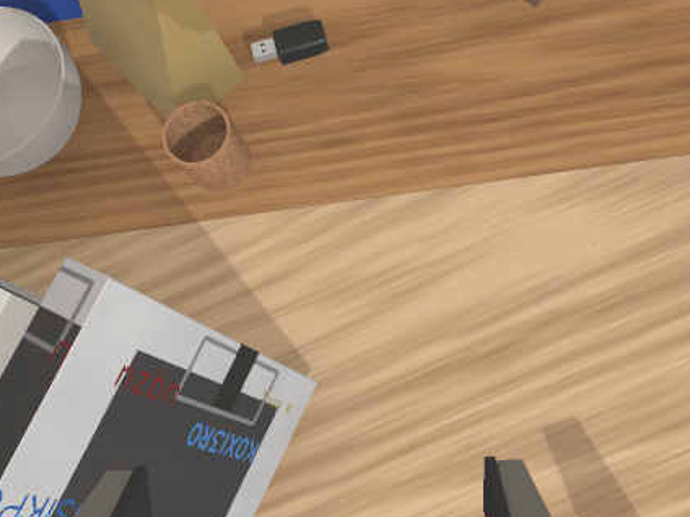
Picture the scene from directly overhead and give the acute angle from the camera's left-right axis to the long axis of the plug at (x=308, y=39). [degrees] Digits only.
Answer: 12
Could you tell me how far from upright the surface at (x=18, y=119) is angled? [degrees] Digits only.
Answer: 90
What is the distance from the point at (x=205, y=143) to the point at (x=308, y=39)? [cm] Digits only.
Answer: 7
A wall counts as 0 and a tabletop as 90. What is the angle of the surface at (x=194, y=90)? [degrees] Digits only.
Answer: 0
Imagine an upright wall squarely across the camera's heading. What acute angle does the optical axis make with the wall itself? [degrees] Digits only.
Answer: 18
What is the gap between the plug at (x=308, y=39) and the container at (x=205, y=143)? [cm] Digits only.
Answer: 4
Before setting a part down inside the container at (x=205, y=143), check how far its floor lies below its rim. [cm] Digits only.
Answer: 3
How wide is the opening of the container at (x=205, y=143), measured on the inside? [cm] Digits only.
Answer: 3
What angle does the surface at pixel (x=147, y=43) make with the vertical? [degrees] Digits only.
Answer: 18
